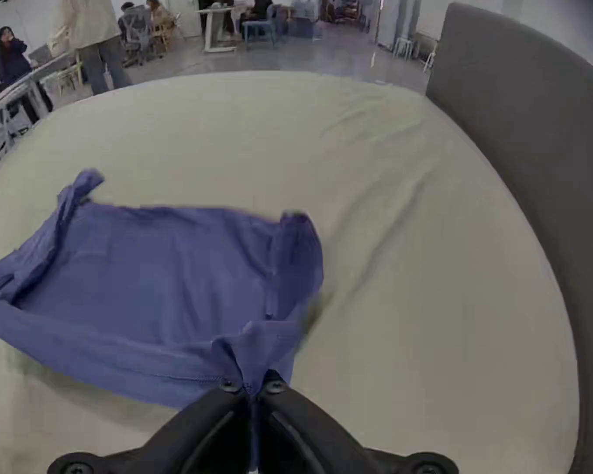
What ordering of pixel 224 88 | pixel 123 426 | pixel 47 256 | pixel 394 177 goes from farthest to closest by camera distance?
pixel 224 88
pixel 394 177
pixel 47 256
pixel 123 426

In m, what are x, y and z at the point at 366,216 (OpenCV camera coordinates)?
(0.119, -0.035, 0.414)

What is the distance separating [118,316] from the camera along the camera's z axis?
211 mm

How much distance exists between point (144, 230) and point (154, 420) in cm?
27.9

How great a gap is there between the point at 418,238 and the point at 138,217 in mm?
475

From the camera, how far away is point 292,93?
735mm

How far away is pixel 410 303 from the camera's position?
1.068ft

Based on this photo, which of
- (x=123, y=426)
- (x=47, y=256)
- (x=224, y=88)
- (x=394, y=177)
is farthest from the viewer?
(x=224, y=88)

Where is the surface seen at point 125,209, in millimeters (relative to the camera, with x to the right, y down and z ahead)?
(-292, -55, 361)

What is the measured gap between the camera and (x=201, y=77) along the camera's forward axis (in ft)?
2.778

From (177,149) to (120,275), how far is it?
37.5 cm

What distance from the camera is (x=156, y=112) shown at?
24.70 inches

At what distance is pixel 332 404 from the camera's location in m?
0.236

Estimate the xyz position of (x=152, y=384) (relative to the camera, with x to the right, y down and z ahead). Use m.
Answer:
(-0.149, 0.156, 0.199)

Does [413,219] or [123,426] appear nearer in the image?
[123,426]

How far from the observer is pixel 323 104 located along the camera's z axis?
2.261ft

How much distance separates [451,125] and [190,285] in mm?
999

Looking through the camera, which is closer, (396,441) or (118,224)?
(396,441)

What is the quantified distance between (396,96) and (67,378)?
1.232 meters

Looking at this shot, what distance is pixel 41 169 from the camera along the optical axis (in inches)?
17.91

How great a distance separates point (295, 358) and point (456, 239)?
36.4 centimetres

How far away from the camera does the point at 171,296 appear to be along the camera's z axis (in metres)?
0.207

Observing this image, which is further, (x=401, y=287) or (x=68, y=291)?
(x=401, y=287)
